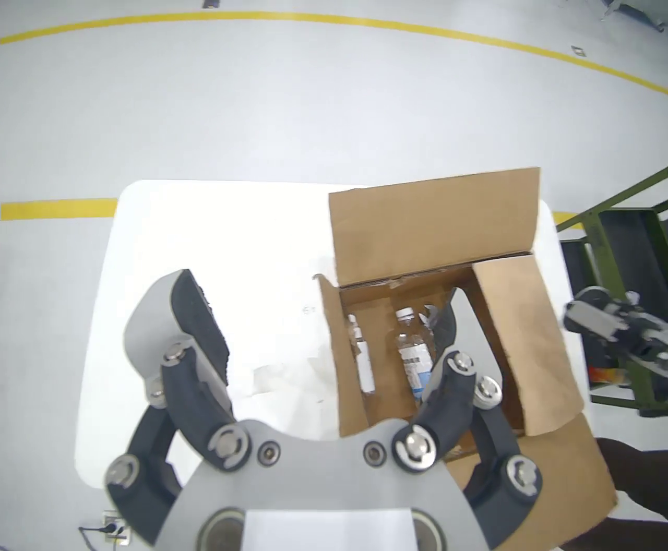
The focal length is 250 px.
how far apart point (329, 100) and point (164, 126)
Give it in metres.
0.9 meters.
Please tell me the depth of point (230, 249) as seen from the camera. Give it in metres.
0.5 meters.
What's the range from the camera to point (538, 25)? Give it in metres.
1.9 meters.
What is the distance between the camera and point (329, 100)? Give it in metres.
1.4 meters.
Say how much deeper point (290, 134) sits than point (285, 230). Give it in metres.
0.8 meters.
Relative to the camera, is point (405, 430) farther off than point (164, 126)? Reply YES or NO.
NO.
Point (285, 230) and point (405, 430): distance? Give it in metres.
0.5 meters.
